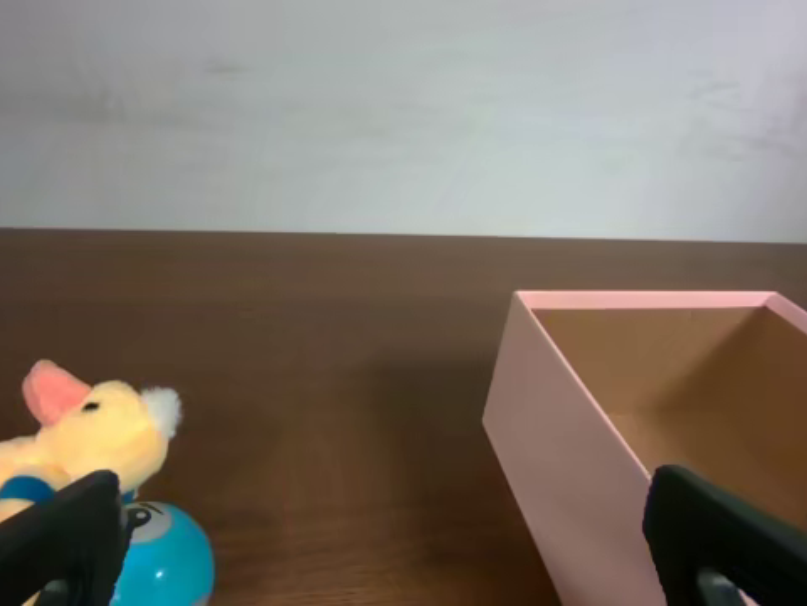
- gripper close to the blue ball @ <167, 571>: should it move right or left to back off?
1. right
2. left
- 1
- Robot gripper question: is the yellow toy @ <108, 430> more than 400 mm from the fingertips in a straight line?
1. No
2. Yes
- 1
- Take the blue ball @ <167, 571> as the reference point: in the frame, is the yellow toy @ <108, 430> up or down from it?
1. up
2. down
- 1
